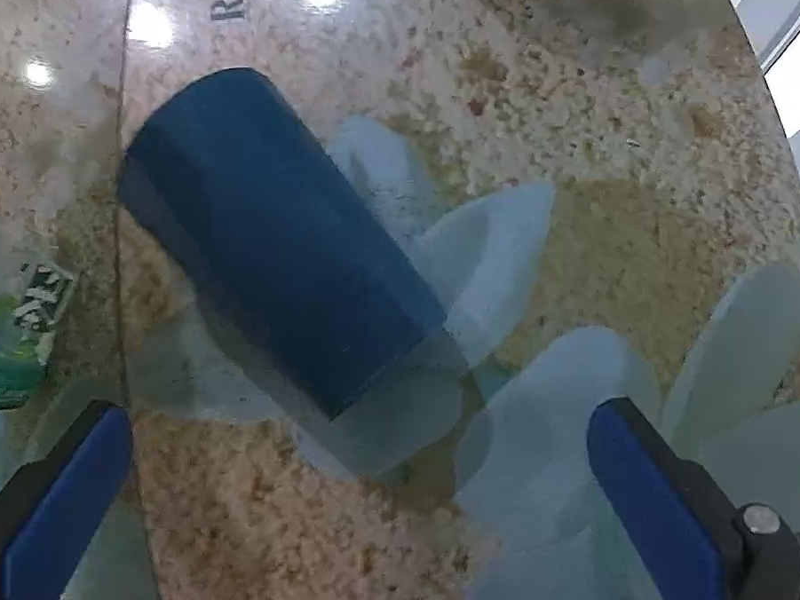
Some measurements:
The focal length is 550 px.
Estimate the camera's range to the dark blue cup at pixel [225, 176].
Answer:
~16.8 cm
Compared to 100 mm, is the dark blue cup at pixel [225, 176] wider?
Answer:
no
